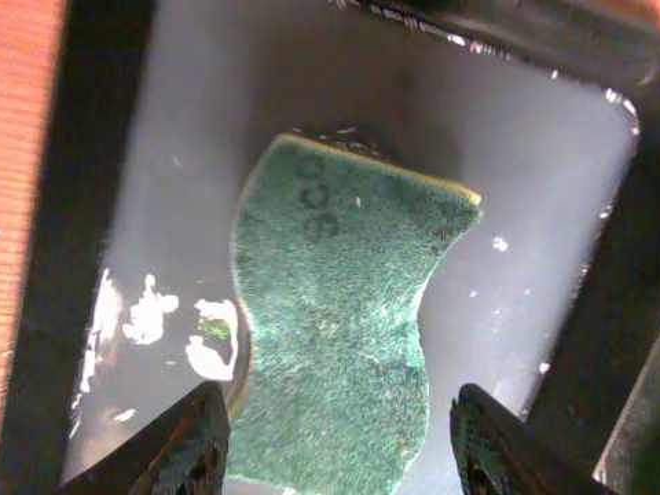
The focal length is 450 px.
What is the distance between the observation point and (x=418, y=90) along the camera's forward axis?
15.2 centimetres

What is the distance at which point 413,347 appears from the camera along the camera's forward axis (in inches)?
6.15

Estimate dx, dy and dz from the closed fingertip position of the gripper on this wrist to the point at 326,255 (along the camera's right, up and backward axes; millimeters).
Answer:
(-3, 32, -51)

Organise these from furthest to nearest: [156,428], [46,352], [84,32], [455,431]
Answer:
[46,352] → [84,32] → [455,431] → [156,428]

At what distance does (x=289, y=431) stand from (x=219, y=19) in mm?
139

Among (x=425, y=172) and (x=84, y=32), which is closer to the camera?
(x=84, y=32)

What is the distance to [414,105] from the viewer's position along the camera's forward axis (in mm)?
153

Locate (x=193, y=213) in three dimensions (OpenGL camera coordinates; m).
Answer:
(-0.047, 0.012, -0.156)

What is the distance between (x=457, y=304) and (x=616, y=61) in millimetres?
97

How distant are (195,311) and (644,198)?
163 mm

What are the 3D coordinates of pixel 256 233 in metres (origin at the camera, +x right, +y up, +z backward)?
(-0.024, 0.005, -0.148)

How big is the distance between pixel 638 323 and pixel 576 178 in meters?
0.06

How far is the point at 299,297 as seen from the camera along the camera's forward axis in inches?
5.85

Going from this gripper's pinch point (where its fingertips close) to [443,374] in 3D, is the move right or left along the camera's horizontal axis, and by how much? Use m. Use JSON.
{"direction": "right", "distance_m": 0.043}

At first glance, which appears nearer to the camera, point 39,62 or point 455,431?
point 455,431

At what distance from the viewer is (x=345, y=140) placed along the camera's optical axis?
0.15 meters

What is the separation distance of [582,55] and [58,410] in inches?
8.67

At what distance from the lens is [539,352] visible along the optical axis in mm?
174

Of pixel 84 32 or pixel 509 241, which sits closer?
pixel 84 32

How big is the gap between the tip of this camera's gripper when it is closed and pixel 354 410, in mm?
65

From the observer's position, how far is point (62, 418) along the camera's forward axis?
16.7cm

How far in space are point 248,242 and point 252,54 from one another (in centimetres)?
6.2

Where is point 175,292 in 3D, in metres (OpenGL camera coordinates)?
(-0.056, -0.016, -0.162)

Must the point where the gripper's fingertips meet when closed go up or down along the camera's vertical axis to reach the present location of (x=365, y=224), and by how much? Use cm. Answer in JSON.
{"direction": "up", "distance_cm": 4.1}

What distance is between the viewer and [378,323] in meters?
0.15

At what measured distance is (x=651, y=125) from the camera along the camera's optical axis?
150 mm

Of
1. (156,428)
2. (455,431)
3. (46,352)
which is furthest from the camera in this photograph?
(46,352)
